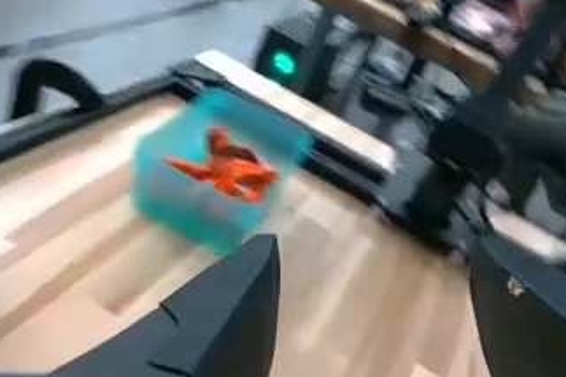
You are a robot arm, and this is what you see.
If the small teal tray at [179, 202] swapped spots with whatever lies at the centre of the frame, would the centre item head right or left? left
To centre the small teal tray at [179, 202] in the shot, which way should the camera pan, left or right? left
